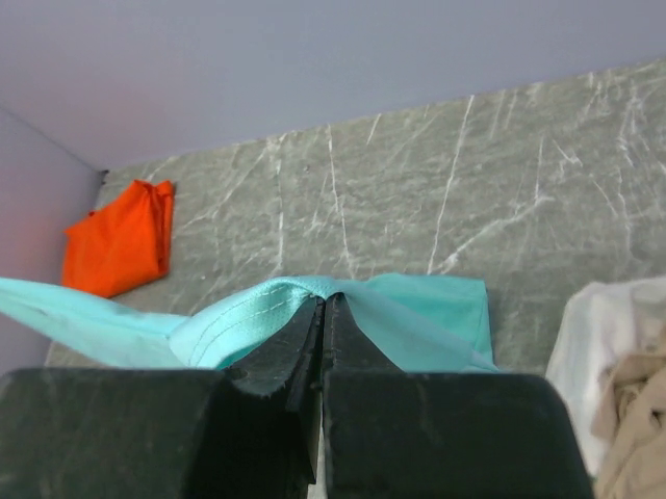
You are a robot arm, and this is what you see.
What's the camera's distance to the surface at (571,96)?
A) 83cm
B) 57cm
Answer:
B
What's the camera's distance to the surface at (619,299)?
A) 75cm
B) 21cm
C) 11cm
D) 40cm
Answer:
D
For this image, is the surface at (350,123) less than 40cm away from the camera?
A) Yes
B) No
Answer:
B
